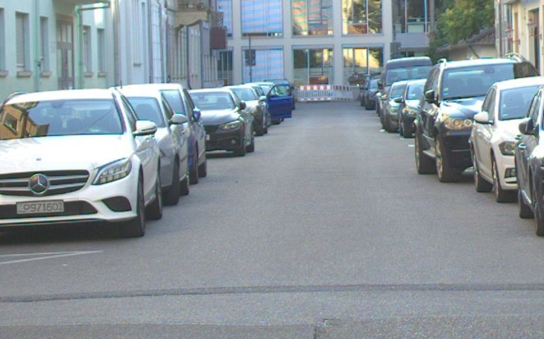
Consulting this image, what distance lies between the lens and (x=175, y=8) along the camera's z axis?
7929 cm

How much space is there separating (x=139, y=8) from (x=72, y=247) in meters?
46.3

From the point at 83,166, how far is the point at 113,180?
31cm

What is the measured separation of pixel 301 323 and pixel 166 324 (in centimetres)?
80

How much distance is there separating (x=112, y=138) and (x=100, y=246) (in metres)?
1.75

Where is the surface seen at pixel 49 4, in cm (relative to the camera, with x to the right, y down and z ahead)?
(-481, -356, 4827)

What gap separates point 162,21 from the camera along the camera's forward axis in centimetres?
7277

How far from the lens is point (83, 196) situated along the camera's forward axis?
68.4 ft

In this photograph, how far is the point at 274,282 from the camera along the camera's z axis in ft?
53.2

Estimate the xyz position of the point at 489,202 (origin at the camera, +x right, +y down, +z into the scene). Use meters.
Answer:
(2.61, 0.39, 26.59)

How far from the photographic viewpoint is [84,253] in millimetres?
19968

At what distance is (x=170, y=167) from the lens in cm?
2267

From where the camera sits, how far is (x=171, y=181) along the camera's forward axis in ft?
75.3

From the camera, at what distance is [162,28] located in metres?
72.8

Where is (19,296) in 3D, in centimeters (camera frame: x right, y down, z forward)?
(-180, 90, 1602)

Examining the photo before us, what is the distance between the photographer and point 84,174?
2113 cm
